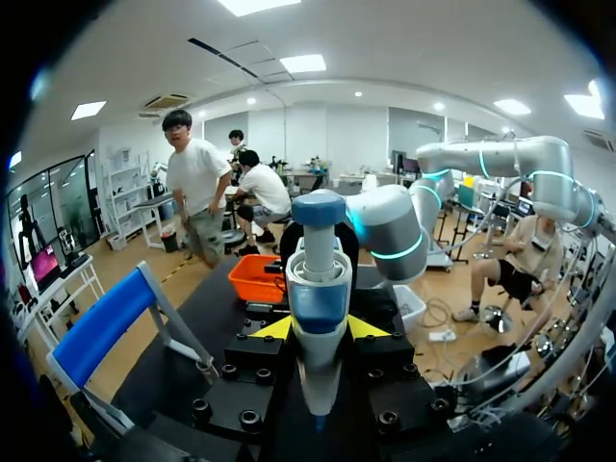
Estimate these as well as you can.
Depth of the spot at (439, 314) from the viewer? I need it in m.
1.45 meters

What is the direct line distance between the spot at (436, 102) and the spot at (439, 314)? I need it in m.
4.12 meters

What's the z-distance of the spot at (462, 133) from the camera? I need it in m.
4.12 meters

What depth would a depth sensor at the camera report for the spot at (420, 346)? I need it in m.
1.18 meters

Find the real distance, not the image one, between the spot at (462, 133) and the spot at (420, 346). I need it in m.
5.87 meters

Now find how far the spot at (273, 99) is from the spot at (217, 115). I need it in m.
1.91 meters

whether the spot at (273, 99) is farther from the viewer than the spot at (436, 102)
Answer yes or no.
Yes

